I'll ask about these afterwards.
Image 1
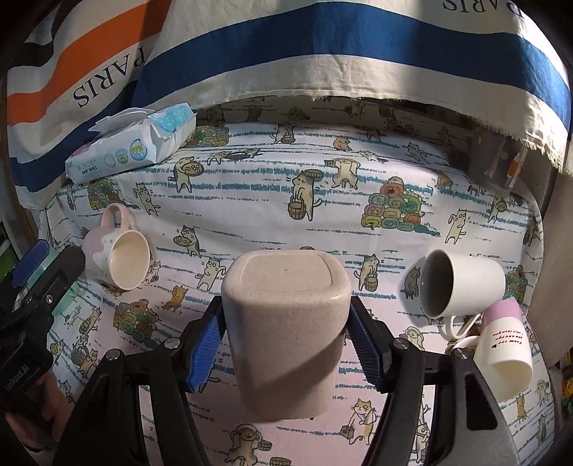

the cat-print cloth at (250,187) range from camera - 21.7 cm
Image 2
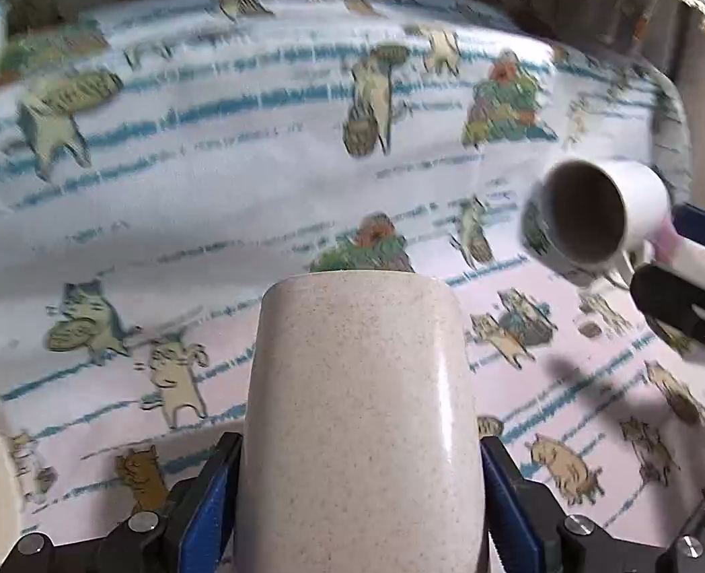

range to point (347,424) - 9.2 cm
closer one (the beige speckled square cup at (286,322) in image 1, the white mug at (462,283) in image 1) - the beige speckled square cup
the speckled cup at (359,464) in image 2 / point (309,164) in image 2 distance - 13.4 cm
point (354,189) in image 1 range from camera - 20.7 cm
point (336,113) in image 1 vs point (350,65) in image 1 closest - point (350,65) in image 1
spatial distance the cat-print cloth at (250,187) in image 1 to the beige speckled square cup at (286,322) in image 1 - 16.1 cm
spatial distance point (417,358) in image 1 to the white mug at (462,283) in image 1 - 18.5 cm
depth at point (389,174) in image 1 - 19.4 cm
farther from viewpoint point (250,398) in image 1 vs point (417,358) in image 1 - point (250,398) in image 1
